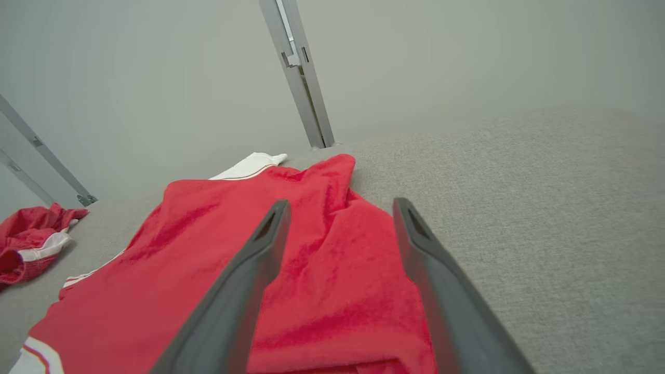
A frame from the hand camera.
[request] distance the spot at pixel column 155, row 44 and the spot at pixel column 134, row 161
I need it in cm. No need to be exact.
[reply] 44cm.
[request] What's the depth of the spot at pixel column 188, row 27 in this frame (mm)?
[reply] 620mm.
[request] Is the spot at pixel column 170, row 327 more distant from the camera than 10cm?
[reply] Yep.
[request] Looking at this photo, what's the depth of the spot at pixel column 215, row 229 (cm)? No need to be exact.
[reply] 31cm.
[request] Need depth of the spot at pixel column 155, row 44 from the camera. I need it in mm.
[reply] 652mm.
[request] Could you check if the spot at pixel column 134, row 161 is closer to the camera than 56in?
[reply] Yep.
